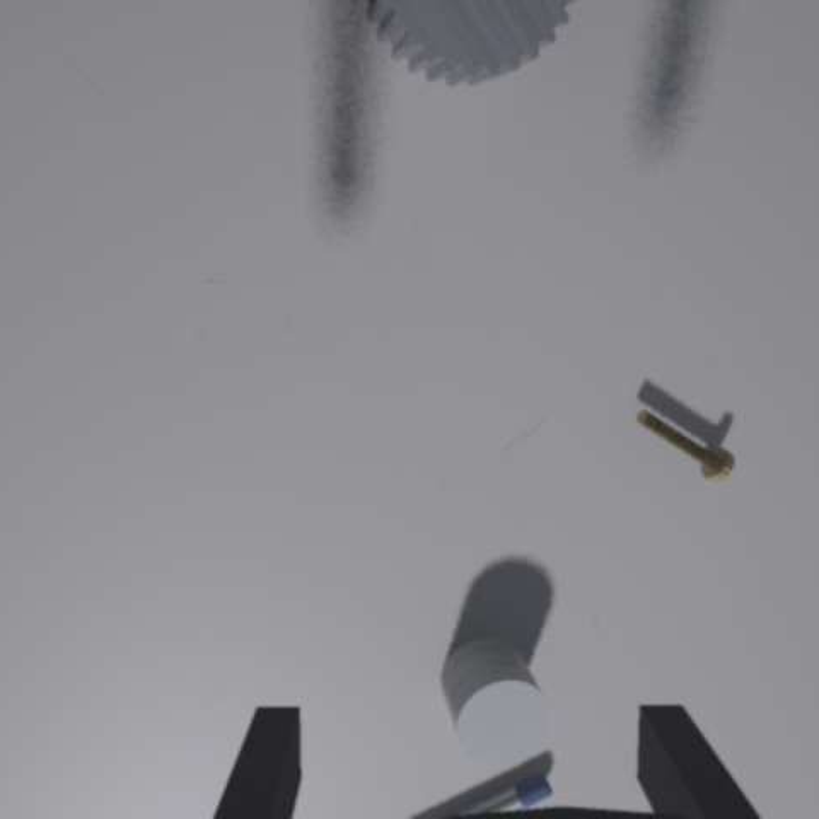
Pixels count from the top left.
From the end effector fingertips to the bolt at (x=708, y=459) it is 111 mm.
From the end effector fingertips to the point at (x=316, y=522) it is 80 mm.
